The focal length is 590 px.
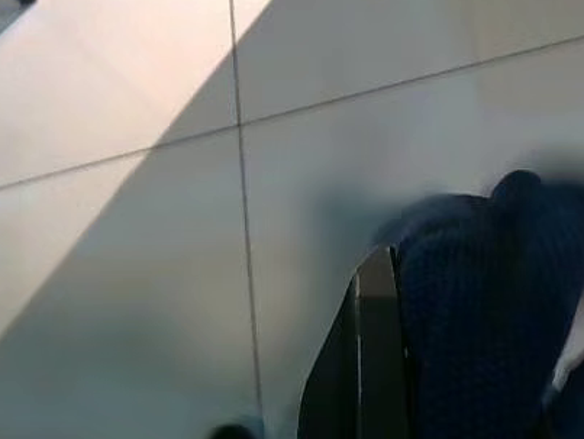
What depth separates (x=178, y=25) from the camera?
2.843 feet

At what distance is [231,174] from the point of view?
2.518 feet

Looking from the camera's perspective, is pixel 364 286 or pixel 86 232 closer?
pixel 364 286

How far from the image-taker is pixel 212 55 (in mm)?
835

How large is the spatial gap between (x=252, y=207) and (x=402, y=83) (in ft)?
0.79

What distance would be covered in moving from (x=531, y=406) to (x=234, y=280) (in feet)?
2.19

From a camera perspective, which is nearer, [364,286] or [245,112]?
[364,286]

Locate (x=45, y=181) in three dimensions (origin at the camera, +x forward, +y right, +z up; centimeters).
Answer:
(87.4, -34.7, 5.5)

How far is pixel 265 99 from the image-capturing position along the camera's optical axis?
0.78m

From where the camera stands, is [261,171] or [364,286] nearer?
[364,286]

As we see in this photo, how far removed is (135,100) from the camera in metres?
0.87

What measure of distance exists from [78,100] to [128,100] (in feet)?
0.26

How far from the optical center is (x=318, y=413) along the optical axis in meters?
0.07

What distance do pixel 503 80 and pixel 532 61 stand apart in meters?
0.04

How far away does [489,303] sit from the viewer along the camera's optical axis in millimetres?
72

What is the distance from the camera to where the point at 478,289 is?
74mm

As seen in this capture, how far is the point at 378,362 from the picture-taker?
0.07 m

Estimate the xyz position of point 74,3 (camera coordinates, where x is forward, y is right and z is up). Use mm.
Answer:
(936, -336, 337)

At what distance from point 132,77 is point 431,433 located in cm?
88.6

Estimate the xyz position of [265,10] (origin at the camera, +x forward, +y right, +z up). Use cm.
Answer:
(80.3, -3.5, 28.8)
